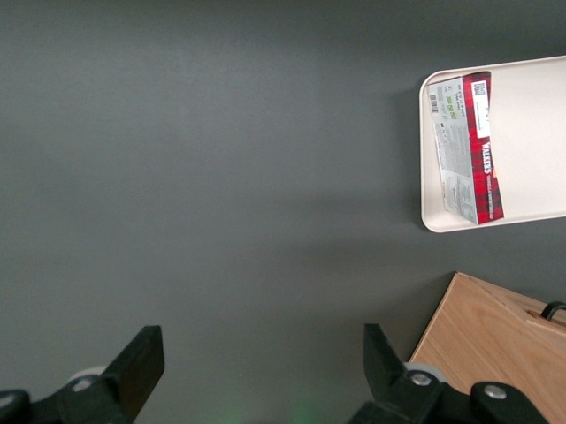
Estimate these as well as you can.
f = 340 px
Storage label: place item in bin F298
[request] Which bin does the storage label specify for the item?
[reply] The label specifies bin F298.
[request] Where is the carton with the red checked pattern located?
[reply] The carton is inside the cream-coloured tray.
[request] distance from camera to the red cookie box at [468, 148] in centimeters? Number only.
[reply] 47.6
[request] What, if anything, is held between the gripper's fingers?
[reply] The gripper is holding nothing between its fingers.
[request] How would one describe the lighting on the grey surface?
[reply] The lighting is fairly dim and uneven, with soft shadows on the surface.
